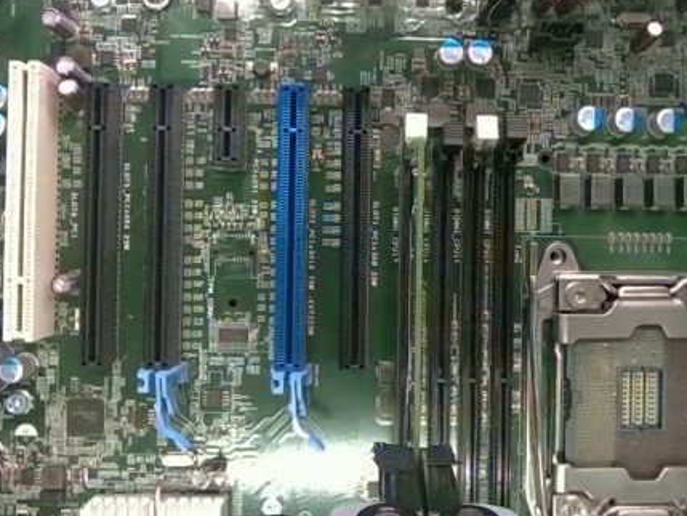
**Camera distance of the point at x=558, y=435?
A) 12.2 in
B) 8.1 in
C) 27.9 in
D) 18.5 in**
B

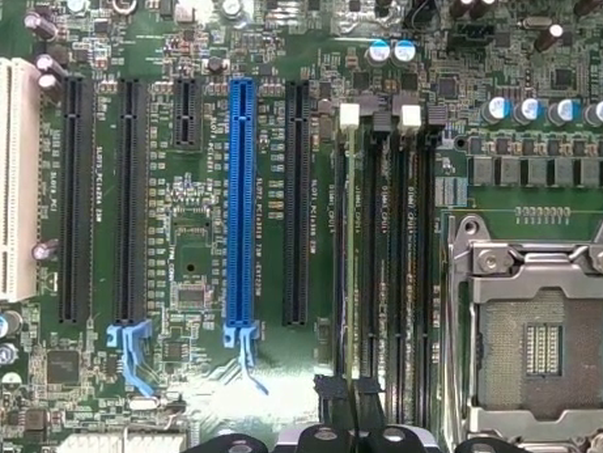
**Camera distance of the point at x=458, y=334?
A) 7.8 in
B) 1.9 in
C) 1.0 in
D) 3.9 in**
A

